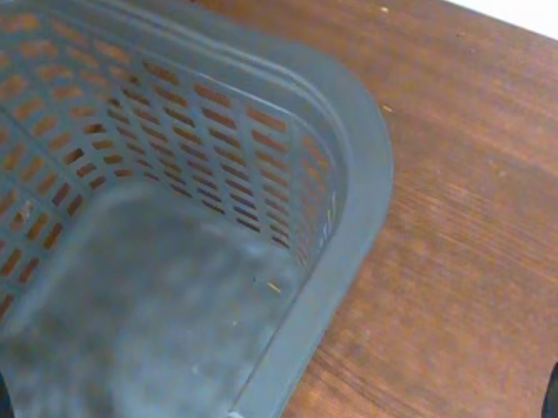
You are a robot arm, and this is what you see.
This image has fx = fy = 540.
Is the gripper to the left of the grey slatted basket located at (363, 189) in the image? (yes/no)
yes
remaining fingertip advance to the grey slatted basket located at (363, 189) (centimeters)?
12.4 centimeters
